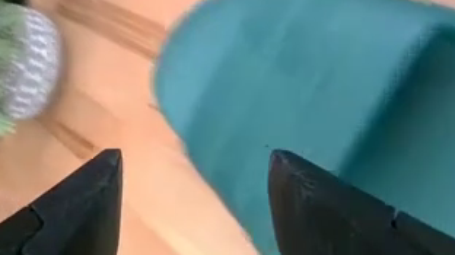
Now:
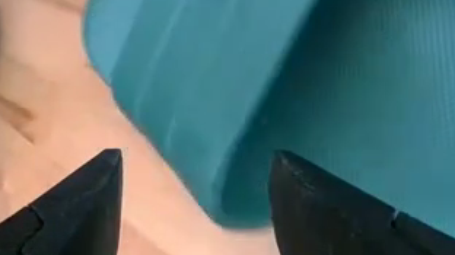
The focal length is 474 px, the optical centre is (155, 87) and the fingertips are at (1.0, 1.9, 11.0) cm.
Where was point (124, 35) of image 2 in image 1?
[198, 92]
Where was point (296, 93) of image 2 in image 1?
[364, 161]
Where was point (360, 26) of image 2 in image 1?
[427, 105]
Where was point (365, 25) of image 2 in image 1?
[431, 104]
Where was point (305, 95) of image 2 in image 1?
[372, 163]
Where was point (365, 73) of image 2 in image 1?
[430, 148]
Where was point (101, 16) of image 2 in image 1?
[174, 69]
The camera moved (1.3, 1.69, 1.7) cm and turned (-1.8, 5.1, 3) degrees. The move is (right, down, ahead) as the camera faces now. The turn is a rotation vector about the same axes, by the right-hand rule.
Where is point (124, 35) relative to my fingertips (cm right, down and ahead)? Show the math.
Same point in image 1: (198, 92)
Lens distortion: small
With the camera's turn undone = (198, 92) rotated by (1.8, -5.1, -3) degrees = (156, 76)
Shift in y = 76 - 35 = 41 px
Pixels from centre = 76 - 87 = -11 px
Depth = (focal length × move down - pixels from centre × move ahead) / shift = (474 × 1.69 - (-11) × 1.7) / 41 = (801.06 - (-18.7)) / 41 = 819.76 / 41 = 20.0 cm
Right of the camera = (x - centre x) × depth / focal length = (124 - 155) × 20.0 / 474 = -1.3 cm
Down from the camera = (y - centre y) × depth / focal length = (35 - 87) × 20.0 / 474 = -2.2 cm
Offset = (right, down, depth) - fingertips = (-1.3, -2.2, 20.0) - (1.0, 1.9, 11.0) = (-2.3, -4.1, 9.0) cm
Would the fingertips close on that exact spot? no
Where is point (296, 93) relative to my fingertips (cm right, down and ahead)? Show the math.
Same point in image 1: (364, 161)
Lens distortion: small
With the camera's turn undone = (364, 161) rotated by (1.8, -5.1, -3) degrees = (318, 134)
Shift in y = 134 - 93 = 41 px
Pixels from centre = 134 - 87 = 47 px
Depth = (focal length × move down - pixels from centre × move ahead) / shift = (474 × 1.69 - 47 × 1.7) / 41 = (801.06 - 79.9) / 41 = 721.16 / 41 = 17.6 cm
Right of the camera = (x - centre x) × depth / focal length = (296 - 155) × 17.6 / 474 = 5.2 cm
Down from the camera = (y - centre y) × depth / focal length = (93 - 87) × 17.6 / 474 = 0.2 cm
Offset = (right, down, depth) - fingertips = (5.2, 0.2, 17.6) - (1.0, 1.9, 11.0) = (4.2, -1.7, 6.6) cm
Would the fingertips close on that exact spot? no
